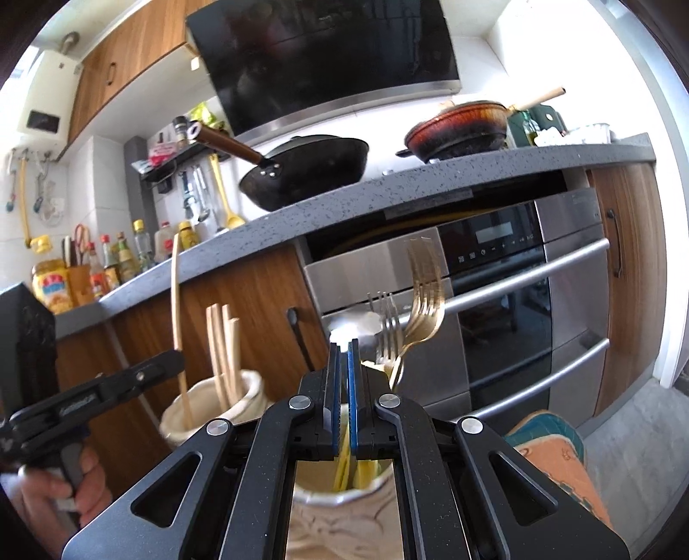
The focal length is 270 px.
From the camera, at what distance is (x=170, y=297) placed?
1.283ft

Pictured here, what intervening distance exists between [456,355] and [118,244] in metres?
1.075

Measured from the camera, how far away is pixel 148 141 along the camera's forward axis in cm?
86.1

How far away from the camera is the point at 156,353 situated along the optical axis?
0.413 metres

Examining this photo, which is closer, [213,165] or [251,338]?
[251,338]

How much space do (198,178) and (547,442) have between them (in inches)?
45.49

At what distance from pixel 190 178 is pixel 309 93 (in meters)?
0.552

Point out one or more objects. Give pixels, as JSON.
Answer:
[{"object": "silver fork", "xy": [387, 328]}, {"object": "gold fork", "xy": [423, 302]}, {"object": "spoon", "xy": [348, 332]}]

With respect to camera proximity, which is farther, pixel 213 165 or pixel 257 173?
pixel 213 165

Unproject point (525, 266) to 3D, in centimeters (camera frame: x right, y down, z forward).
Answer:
(29.6, -2.9, 36.1)

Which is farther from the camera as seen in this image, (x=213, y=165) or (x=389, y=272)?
(x=213, y=165)

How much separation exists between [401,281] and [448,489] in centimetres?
33.9

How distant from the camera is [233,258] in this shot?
13.69 inches

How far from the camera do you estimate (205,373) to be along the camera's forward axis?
1.353 ft

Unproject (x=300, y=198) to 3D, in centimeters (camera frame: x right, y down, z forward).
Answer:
(-10.3, -19.9, 58.9)

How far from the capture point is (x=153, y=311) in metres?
0.398

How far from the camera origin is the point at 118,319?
0.408 m

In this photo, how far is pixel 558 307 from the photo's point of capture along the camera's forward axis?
14.53 inches
